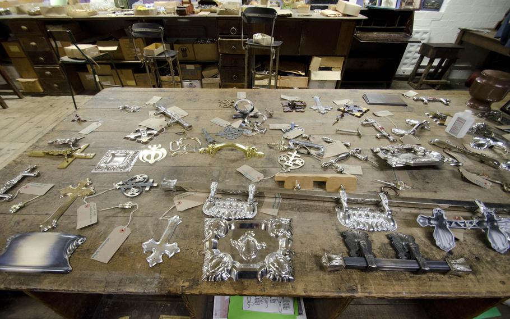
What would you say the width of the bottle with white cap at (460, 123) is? 87 mm
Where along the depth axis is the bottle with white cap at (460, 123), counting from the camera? 1245 mm
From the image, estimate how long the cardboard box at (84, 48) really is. 273 mm
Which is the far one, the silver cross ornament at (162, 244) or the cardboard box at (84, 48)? the cardboard box
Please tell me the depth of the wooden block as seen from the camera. 966 mm
